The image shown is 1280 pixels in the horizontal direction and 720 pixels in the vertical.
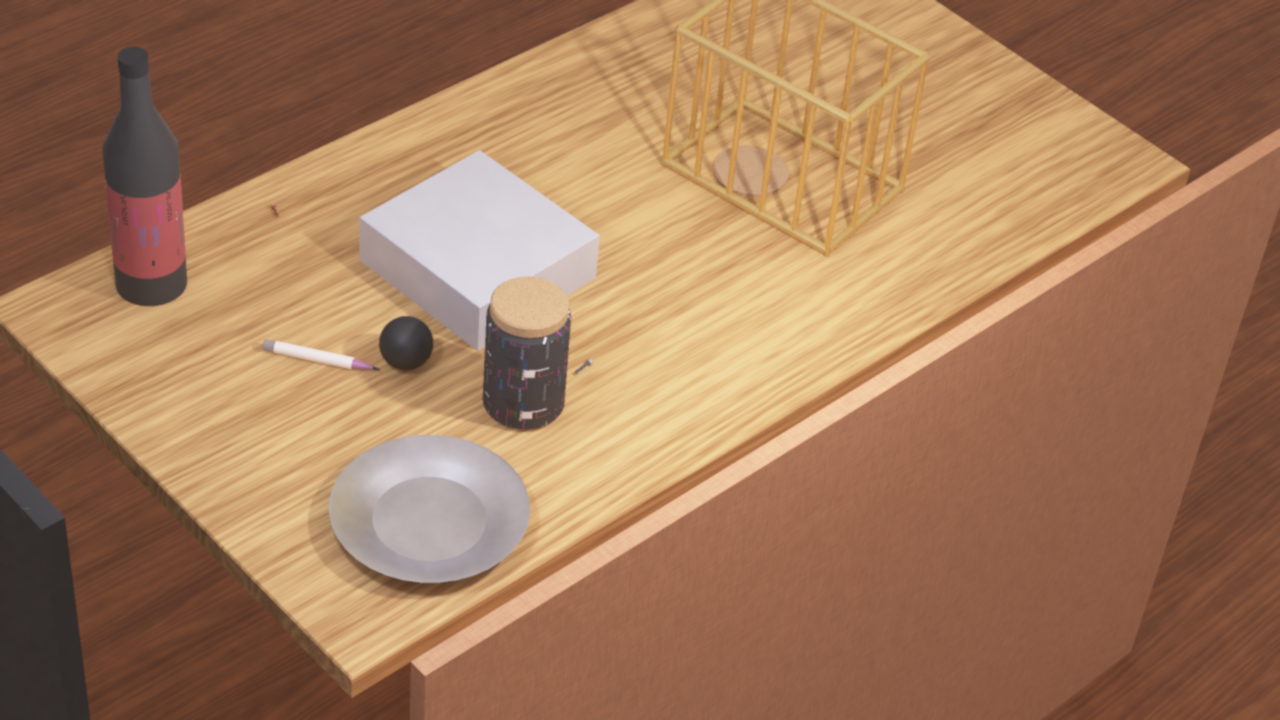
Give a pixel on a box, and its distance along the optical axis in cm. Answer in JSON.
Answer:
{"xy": [473, 242], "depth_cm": 262.9}

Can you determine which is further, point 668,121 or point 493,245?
point 668,121

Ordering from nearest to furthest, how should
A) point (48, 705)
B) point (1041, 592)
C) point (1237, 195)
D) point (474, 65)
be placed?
point (48, 705), point (1237, 195), point (1041, 592), point (474, 65)

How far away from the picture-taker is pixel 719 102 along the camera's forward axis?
2877 mm

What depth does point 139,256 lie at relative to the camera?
2.56m

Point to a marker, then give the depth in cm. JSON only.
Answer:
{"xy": [315, 355], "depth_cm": 256.2}

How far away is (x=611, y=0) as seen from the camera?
441.5 cm

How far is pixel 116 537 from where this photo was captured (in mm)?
3417

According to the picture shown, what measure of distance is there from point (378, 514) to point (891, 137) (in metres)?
0.74

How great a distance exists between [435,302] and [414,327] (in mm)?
82

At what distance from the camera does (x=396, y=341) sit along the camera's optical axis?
2.53 meters

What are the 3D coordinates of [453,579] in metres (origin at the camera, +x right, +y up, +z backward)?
(-0.177, -0.208, -2.343)

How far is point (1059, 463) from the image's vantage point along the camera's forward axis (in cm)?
283.6

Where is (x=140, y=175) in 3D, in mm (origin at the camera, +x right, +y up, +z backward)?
(-503, 186, -2487)

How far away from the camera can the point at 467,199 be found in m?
2.68

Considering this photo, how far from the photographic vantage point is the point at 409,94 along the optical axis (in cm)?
417.6

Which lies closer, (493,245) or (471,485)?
(471,485)

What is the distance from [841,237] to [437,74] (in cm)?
160.8

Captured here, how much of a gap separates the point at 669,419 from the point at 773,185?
1.317 ft
